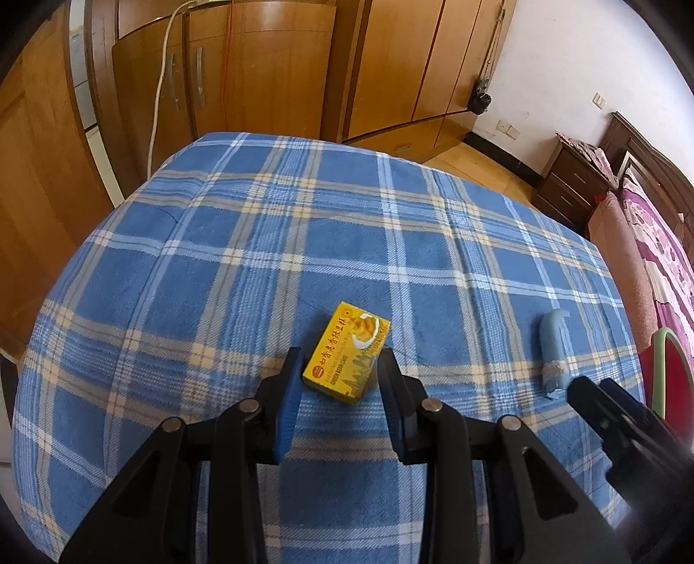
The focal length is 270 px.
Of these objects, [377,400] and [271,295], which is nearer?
[377,400]

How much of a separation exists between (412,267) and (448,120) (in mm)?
1437

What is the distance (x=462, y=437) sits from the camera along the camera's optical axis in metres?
0.061

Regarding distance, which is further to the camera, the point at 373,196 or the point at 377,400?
the point at 373,196

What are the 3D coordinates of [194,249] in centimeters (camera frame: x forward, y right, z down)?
(15.3, -9.7, -2.4)

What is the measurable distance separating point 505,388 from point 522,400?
0.016 metres

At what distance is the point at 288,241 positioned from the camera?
0.555 ft

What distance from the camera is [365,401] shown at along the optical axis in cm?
12.1

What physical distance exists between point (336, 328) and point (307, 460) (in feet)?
0.208

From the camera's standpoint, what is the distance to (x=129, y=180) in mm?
649

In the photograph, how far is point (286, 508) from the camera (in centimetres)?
8.6

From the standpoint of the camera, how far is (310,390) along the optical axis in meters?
0.120

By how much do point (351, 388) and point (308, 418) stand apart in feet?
0.092

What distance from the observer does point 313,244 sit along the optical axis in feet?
0.559

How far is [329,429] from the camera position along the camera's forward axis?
0.111 m

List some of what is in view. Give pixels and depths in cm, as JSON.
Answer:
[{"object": "blue plaid cloth", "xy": [243, 269], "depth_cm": 15.2}]

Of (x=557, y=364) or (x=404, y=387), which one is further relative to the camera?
(x=557, y=364)

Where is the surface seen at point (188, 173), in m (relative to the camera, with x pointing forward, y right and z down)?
(0.196, -0.141, -0.103)
